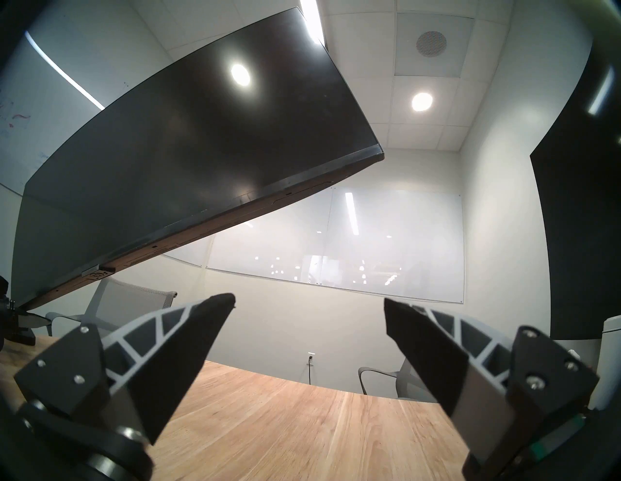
- Which is closest to the camera between pixel x=523, y=286 and pixel x=420, y=238?
- pixel x=523, y=286
- Which one is farther, camera-wise: pixel x=225, y=21 or pixel x=520, y=232?
- pixel x=225, y=21
- How far into the scene is pixel x=408, y=142, counting from the camera? Round it.
- about 272 cm
